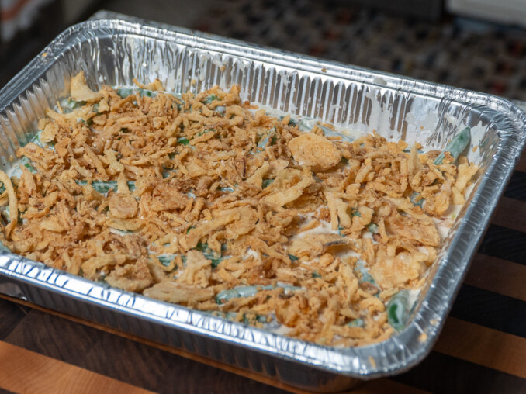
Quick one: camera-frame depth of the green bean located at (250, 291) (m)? 0.629 meters
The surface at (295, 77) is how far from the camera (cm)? 76.2 centimeters
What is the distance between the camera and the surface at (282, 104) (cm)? 77.1 centimeters
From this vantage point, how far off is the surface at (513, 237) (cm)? 67.8 centimeters
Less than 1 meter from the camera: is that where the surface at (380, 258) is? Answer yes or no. yes
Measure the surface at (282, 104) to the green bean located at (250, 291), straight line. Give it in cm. 17.9 centimeters
